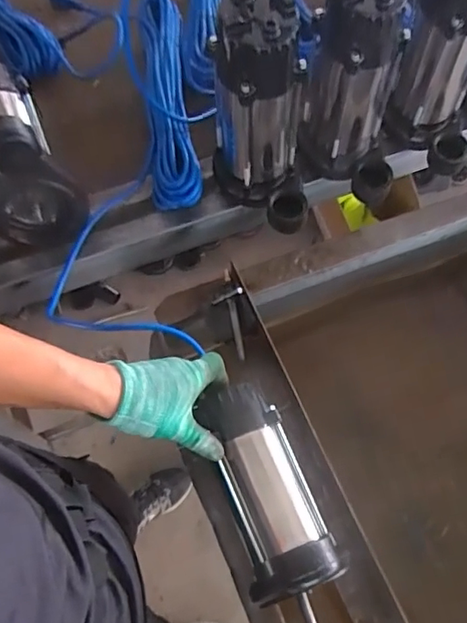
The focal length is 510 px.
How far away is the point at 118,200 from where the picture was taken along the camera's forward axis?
80.0cm

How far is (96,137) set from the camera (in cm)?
88.9

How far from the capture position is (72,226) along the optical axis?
0.74 metres

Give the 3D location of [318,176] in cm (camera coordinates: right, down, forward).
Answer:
(13.1, -17.9, 80.2)

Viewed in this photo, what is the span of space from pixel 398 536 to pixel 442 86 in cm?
64.0

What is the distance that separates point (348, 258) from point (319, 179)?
0.428 feet

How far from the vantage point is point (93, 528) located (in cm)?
42.8

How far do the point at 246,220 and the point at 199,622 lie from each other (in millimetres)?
983

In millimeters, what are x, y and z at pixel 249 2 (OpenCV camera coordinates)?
(24, -304, 628)

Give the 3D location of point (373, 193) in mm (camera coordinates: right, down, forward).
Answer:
(204, -151, 764)

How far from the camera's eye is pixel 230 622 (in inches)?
46.07

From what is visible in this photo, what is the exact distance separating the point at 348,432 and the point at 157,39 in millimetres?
656

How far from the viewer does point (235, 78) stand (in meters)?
0.65

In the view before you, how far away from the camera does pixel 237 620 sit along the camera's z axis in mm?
1169

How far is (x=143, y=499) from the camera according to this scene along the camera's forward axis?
1272mm

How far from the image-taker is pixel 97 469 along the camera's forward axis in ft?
2.82

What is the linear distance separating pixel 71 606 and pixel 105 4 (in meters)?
0.87
